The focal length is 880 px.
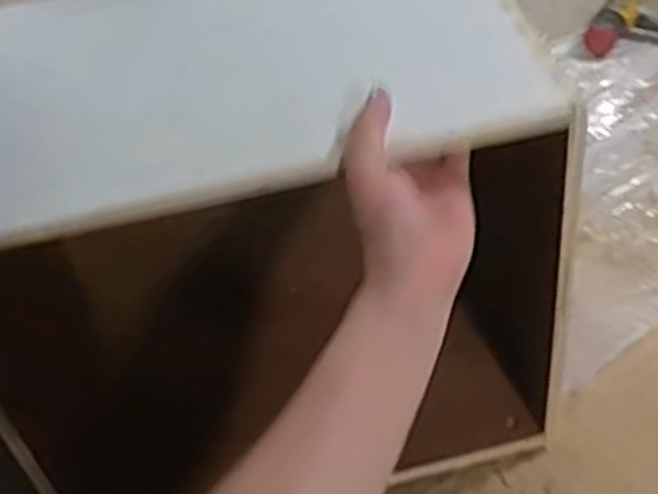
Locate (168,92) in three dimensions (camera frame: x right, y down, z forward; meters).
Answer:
(-0.124, -0.120, 0.687)

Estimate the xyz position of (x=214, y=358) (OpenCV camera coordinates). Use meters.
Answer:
(-0.109, 0.107, 0.852)

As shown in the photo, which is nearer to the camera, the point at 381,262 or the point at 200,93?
the point at 381,262

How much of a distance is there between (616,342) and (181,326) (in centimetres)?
40.3

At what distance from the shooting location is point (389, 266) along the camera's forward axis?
46.5 cm

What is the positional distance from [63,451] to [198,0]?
1.365 feet

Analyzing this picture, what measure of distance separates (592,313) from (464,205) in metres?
0.35

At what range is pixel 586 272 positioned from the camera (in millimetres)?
813

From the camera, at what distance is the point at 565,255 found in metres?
0.57

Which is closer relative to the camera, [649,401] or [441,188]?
[441,188]

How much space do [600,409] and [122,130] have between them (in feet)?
1.51

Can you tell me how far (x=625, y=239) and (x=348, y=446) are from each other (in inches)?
21.04

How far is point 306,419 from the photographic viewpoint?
0.45 meters

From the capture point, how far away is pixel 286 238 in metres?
0.85

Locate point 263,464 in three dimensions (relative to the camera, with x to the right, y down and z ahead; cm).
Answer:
(-3.2, 10.8, 44.1)

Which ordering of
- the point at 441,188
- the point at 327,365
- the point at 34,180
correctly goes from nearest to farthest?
the point at 327,365
the point at 441,188
the point at 34,180

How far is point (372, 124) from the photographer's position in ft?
1.56

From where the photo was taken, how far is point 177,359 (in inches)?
33.14

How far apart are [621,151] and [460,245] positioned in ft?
1.80

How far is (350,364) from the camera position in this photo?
1.498 ft

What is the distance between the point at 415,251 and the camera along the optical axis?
46.7cm

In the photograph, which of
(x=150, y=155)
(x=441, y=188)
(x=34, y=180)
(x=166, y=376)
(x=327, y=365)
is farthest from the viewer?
(x=166, y=376)

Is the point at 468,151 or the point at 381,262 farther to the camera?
the point at 468,151
